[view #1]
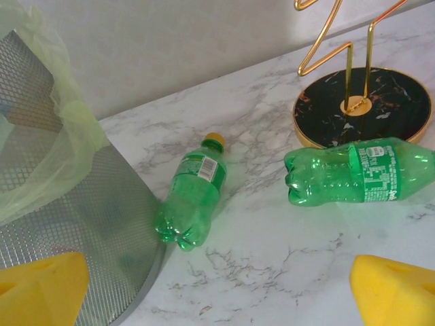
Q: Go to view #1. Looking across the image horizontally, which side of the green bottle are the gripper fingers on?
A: Left
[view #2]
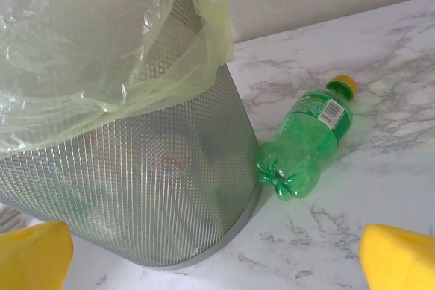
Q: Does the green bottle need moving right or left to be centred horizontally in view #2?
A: Left
